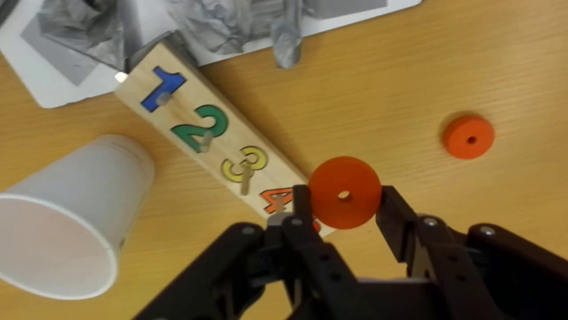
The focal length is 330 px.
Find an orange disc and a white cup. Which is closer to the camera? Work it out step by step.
Orange disc: pixel (348, 173), depth: about 15.6 cm
White cup: pixel (97, 182), depth: about 21.8 cm
Compare the depths: 15.6 < 21.8
Closer: orange disc
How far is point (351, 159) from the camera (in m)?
0.159
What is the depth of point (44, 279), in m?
0.223
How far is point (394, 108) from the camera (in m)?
0.253
